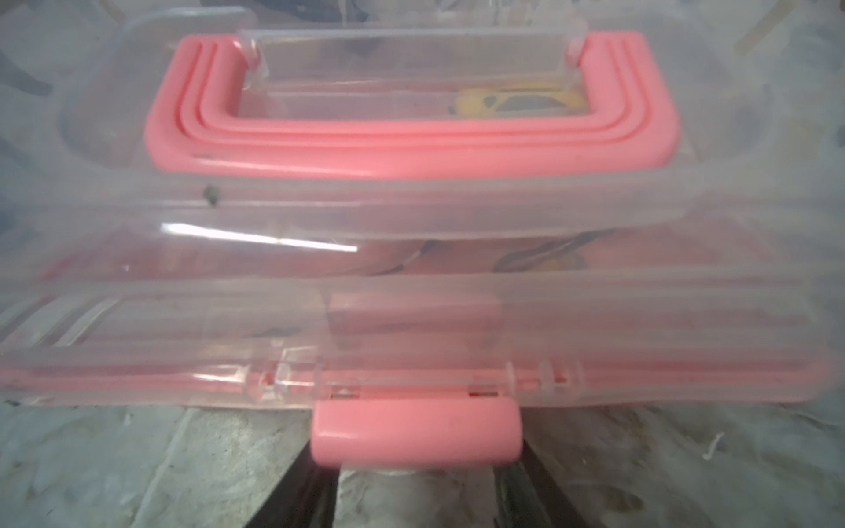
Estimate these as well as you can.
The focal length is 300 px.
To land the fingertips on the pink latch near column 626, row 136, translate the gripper 0.045 metres to the right, 0.082 metres up and 0.007 metres forward.
